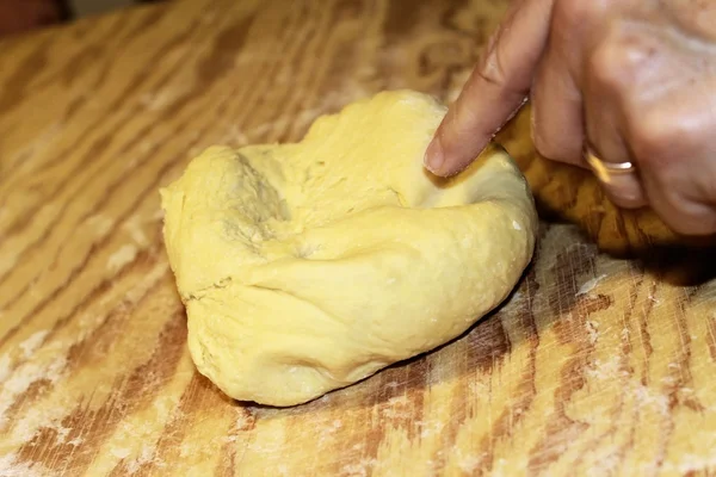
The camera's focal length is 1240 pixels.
For real, which is bigger: the gold ring at pixel (606,167) or the dough at pixel (340,252)?
1) the dough
2) the gold ring
=> 1
depth of the dough at pixel (340,252)
1) 19.2 inches
2) 11.6 inches
=> 1
